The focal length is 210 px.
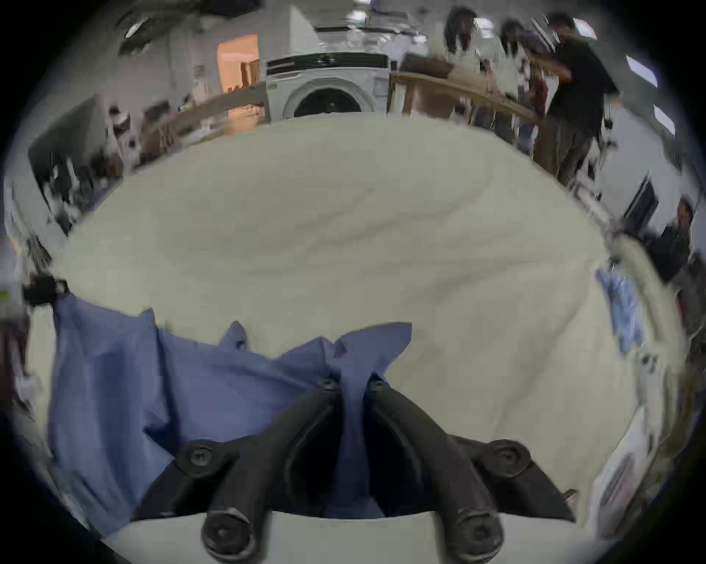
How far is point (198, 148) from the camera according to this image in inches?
18.02

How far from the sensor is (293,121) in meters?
0.45

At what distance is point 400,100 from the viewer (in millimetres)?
786

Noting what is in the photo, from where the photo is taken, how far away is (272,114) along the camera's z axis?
779mm

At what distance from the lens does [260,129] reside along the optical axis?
17.49 inches

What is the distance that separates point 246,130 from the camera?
46.7 cm

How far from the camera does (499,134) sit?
4.413 ft
